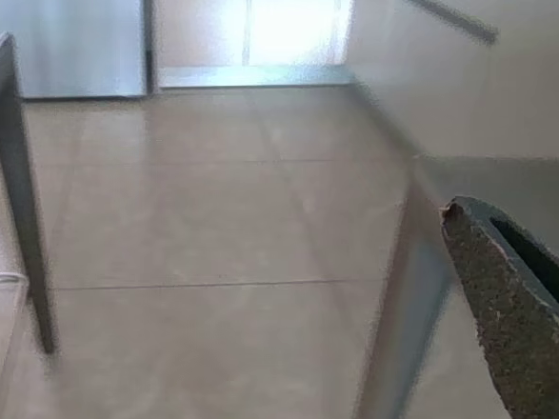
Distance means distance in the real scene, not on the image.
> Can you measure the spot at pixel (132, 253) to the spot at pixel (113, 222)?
0.15 meters
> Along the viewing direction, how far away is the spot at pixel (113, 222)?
1.45 meters
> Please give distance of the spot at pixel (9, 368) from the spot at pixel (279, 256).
0.63 meters
